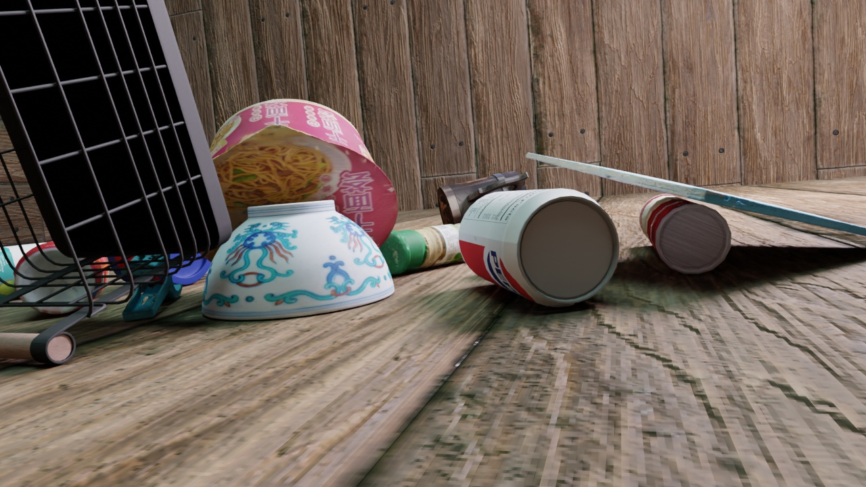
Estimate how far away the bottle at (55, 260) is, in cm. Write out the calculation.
Opposite edges: (14, 278), (108, 278)
Actual size across the line of sight ≈ 8.4 cm
Size in the image = 108 − 14 = 94 px
Focal length ≈ 620 px
Distance from the camera = focal length × actual size ÷ size in the image = 620 × 8.4 ÷ 94 = 55.4 cm
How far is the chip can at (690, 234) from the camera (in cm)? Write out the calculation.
Opposite edges: (642, 230), (730, 230)
Actual size across the line of sight ≈ 7.7 cm
Size in the image = 730 − 642 = 88 px
Distance from the camera = focal length × actual size ÷ size in the image = 620 × 7.7 ÷ 88 = 54.2 cm
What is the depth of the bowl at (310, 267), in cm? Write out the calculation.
Opposite edges: (201, 303), (394, 286)
Actual size across the line of sight ≈ 14.8 cm
Size in the image = √((394 − 201)² + (303 − 286)²) = 194 px
Distance from the camera = focal length × actual size ÷ size in the image = 620 × 14.8 ÷ 194 = 47.3 cm
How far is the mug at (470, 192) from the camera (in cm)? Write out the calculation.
Opposite edges: (438, 207), (526, 186)
Actual size across the line of sight ≈ 12.1 cm
Size in the image = √((526 − 438)² + (207 − 186)²) = 90 px
Distance from the camera = focal length × actual size ÷ size in the image = 620 × 12.1 ÷ 90 = 83.4 cm
